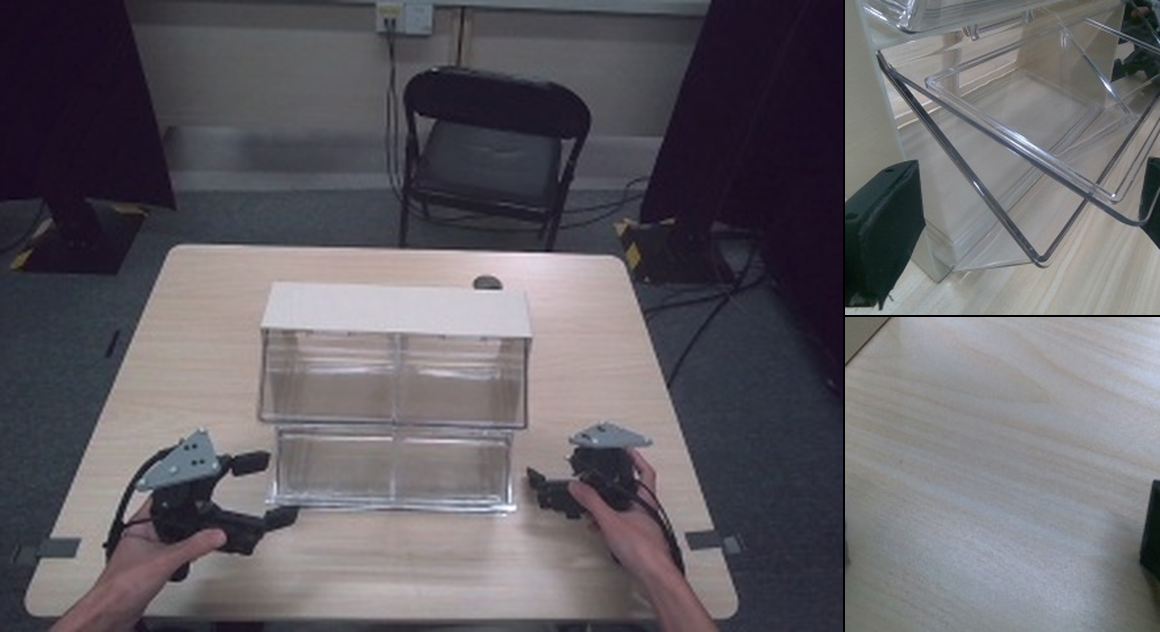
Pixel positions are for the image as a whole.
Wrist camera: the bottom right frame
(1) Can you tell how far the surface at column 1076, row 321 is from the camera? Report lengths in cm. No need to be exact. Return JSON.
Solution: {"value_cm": 19}
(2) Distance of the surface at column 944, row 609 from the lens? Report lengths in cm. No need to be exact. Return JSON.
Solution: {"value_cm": 11}
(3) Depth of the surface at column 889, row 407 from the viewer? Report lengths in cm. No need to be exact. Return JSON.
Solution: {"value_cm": 15}
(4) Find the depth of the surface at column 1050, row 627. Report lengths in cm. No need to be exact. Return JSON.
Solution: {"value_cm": 11}
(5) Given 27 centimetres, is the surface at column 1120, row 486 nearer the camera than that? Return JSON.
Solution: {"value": true}
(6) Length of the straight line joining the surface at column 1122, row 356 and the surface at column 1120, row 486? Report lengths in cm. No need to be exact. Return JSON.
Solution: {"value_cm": 7}
